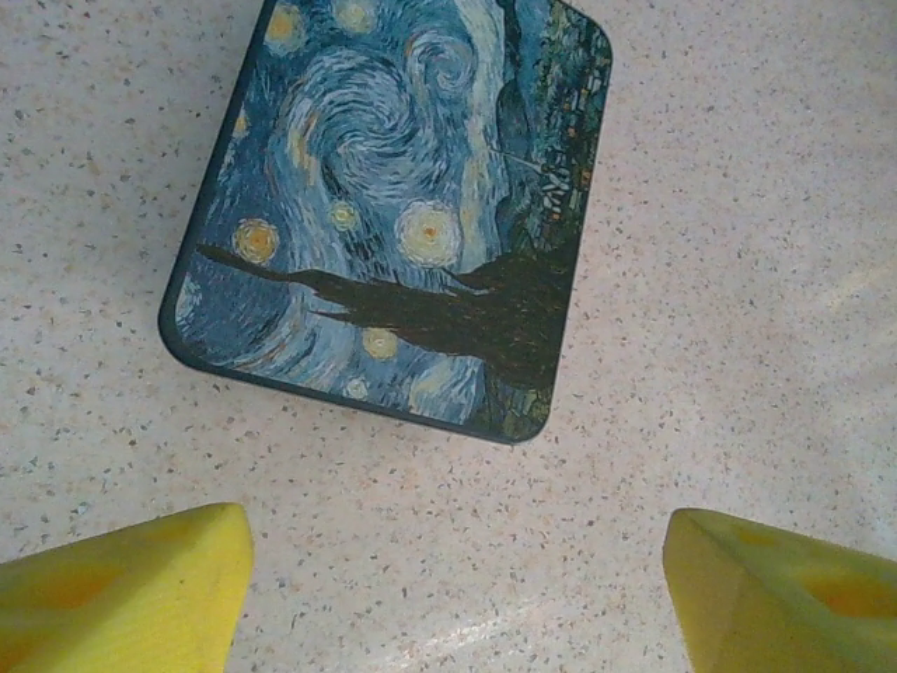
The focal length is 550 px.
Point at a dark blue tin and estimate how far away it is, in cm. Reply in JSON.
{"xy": [393, 225], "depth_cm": 17.6}
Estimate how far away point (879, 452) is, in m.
0.389
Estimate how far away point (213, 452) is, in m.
0.217
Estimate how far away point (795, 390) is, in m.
0.359
